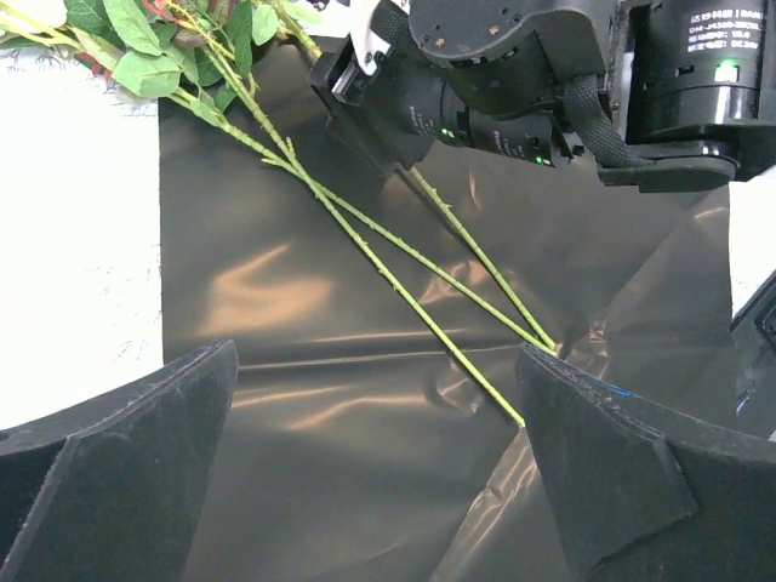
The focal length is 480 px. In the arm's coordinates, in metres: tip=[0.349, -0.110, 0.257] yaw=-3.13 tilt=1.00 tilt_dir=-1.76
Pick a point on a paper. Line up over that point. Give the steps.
Paper: pixel (79, 150)
Spot straight below the gripper: (289, 345)
Gap right in the picture ≈ -0.153 m
Gap up in the picture ≈ 0.140 m
Picture right, in the arm's axes = (cos(yaw), sin(yaw)) = (cos(-3.13), sin(-3.13)) = (-1.000, -0.012)
Picture up, in the arm's axes = (-sin(yaw), cos(yaw)) = (0.012, -1.000)
Move = gap right * picture right + gap up * picture up = -0.153 * (-1.000, -0.012) + 0.140 * (0.012, -1.000) = (0.155, -0.138) m
Target = tip + move = (0.349, -0.110) + (0.155, -0.138) = (0.504, -0.248) m
Length of the move = sqrt(0.155^2 + (-0.138)^2) = 0.208 m
Lined up before the move (within 0.02 m)? 0.208 >= 0.02, so no
